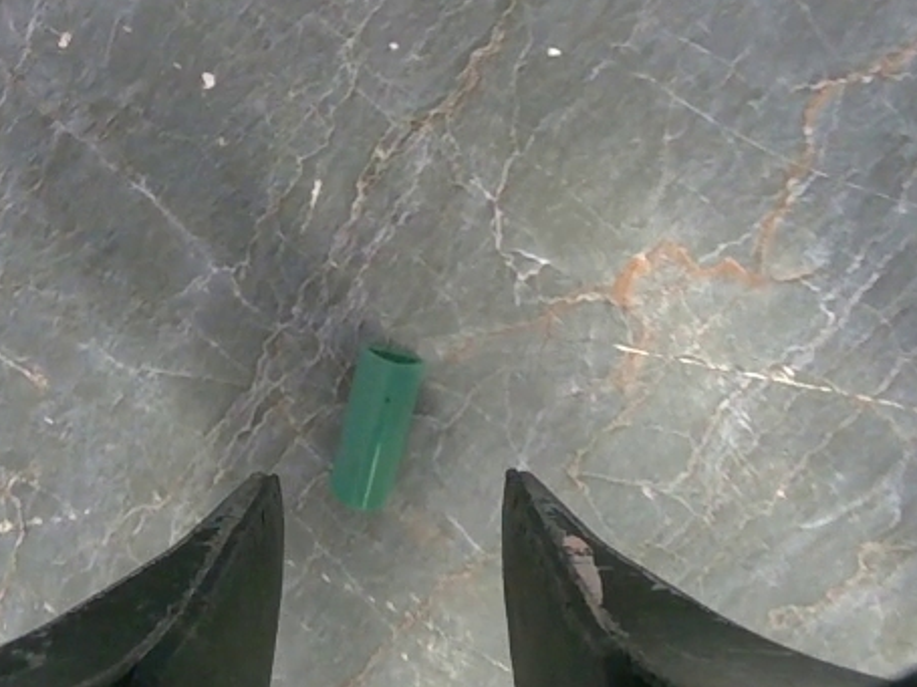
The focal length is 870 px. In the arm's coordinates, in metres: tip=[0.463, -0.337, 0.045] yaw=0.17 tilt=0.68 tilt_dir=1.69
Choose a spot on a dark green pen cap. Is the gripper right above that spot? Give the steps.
Dark green pen cap: pixel (385, 371)
Going straight down, the gripper lands at: (388, 452)
Gap right in the picture ≈ 0.000 m
Gap up in the picture ≈ 0.015 m
Picture right, in the arm's axes = (cos(yaw), sin(yaw)) = (cos(0.17), sin(0.17)) = (0.986, 0.169)
Picture up, in the arm's axes = (-sin(yaw), cos(yaw)) = (-0.169, 0.986)
Move = gap right × picture right + gap up × picture up = 0.000 × (0.986, 0.169) + 0.015 × (-0.169, 0.986) = (-0.003, 0.015) m
Target = tip + move = (0.463, -0.337) + (-0.003, 0.015) = (0.460, -0.322) m
Length of the move = √((-0.003)² + 0.015²) = 0.015 m
Lined up (within 0.02 m)? 0.015 < 0.02, so yes
